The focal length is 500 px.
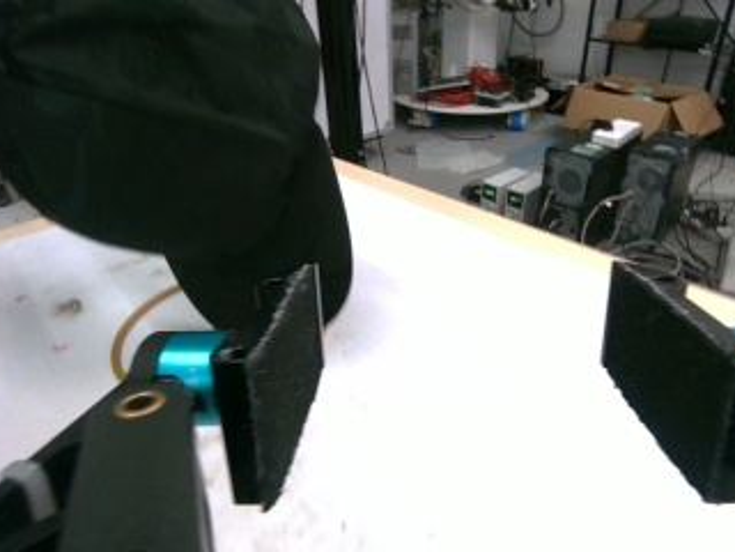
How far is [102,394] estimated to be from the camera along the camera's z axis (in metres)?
0.35

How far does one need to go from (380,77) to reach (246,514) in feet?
7.58

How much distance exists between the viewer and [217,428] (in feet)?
1.04

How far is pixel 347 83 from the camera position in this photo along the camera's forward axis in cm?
142.2

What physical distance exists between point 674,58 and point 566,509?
126.43 inches

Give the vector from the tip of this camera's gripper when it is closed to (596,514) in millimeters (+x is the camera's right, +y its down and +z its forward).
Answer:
(99, 117, 137)

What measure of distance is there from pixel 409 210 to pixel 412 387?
27.2 cm

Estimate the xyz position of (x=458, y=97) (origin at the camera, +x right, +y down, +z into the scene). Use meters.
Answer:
(0.537, -1.045, 2.887)

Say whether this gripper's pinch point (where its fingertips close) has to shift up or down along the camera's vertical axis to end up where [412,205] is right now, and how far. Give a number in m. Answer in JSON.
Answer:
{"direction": "up", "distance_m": 0.086}

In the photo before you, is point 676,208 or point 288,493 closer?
point 288,493

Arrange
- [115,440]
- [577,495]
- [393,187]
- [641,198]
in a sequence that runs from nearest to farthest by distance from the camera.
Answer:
1. [115,440]
2. [577,495]
3. [393,187]
4. [641,198]

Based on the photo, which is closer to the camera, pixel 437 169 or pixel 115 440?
pixel 115 440

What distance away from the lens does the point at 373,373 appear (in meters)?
0.35

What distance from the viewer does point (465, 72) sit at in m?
2.95

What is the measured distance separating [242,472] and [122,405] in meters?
0.02

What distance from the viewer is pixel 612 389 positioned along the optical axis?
1.038ft

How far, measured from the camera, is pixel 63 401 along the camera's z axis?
34.7cm

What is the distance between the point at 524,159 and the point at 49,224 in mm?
2227

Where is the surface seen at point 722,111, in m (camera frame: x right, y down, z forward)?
(1.775, -0.824, 2.326)

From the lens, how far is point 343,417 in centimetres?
31.6

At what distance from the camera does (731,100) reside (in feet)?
7.46

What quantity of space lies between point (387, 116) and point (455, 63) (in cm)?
72.7

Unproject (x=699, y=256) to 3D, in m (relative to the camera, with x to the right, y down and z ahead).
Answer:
(1.124, -0.067, 1.586)

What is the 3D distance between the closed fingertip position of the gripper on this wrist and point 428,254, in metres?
0.37

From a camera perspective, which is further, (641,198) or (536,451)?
(641,198)

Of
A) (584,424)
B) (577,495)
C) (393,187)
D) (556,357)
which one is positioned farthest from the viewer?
(393,187)

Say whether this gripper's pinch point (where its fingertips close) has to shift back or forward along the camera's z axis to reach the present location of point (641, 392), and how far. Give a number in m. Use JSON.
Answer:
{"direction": "back", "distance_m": 0.024}
